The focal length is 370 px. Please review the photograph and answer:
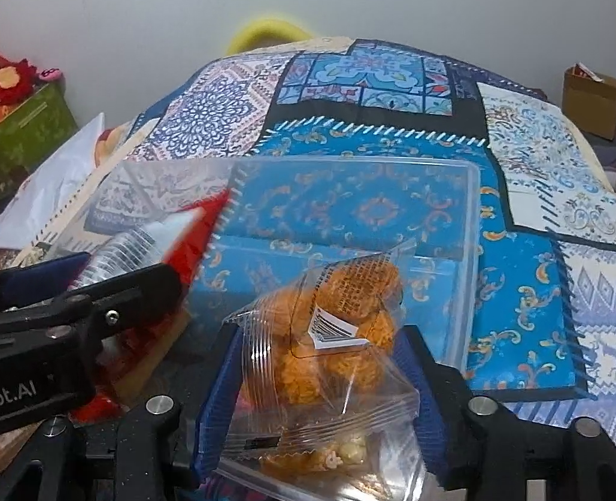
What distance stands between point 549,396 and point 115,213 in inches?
15.57

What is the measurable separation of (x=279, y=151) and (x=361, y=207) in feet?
0.37

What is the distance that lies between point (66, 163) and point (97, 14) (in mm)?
799

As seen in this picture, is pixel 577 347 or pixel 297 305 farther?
pixel 577 347

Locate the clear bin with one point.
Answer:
(465, 268)

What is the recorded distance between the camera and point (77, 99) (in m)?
1.34

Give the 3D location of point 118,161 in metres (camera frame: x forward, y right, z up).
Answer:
(0.410, -0.237, 0.110)

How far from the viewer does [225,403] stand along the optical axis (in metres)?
0.09

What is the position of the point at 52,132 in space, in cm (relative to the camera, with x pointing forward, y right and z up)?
(126.1, -110.5, 50.1)

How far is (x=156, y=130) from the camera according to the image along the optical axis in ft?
1.29

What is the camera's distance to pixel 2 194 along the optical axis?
45.96 inches

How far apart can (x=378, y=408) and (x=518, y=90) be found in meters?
0.45

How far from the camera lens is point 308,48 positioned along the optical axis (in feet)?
1.55

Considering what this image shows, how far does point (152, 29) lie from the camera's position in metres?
1.11

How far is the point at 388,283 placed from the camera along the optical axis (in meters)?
0.14

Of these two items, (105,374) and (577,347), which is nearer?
(105,374)

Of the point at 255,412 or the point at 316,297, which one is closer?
the point at 255,412

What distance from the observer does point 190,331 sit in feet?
0.74
